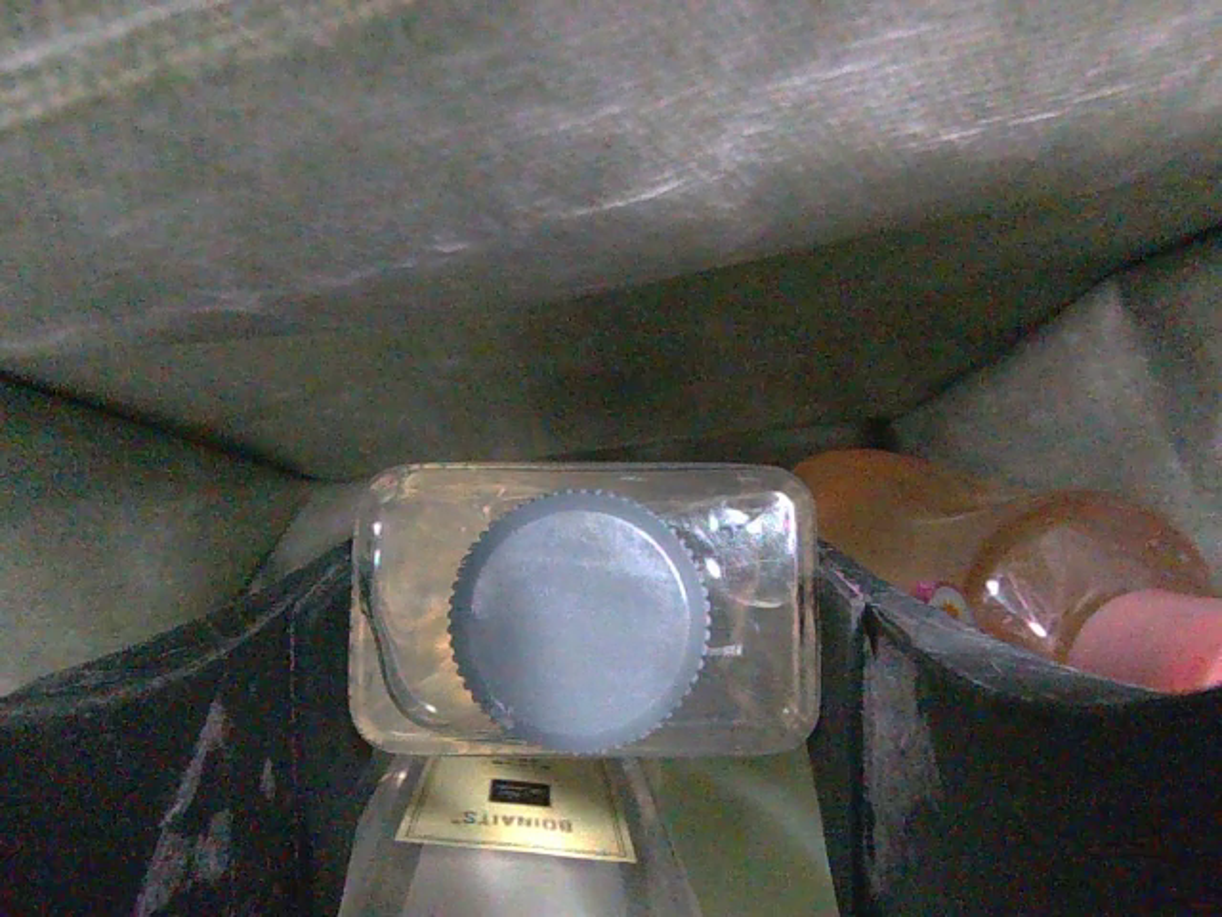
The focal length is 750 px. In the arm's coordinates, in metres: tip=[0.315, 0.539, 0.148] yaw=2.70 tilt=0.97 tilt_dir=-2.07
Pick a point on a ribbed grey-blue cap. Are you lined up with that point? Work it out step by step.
Ribbed grey-blue cap: pixel (579, 610)
Going straight down, the gripper lands at: (609, 537)
Offset right in the picture ≈ -0.008 m
Offset up in the picture ≈ -0.007 m
Picture right, in the arm's axes = (cos(yaw), sin(yaw)) = (cos(2.70), sin(2.70)) = (-0.904, 0.427)
Picture up, in the arm's axes = (-sin(yaw), cos(yaw)) = (-0.427, -0.904)
Move = offset right × picture right + offset up × picture up = -0.008 × (-0.904, 0.427) + (-0.007) × (-0.427, -0.904) = (0.010, 0.003) m
Target = tip + move = (0.315, 0.539) + (0.010, 0.003) = (0.325, 0.542) m
Distance to move = √(0.010² + 0.003²) = 0.010 m
Lined up (within 0.02 m)? 0.010 < 0.02, so yes
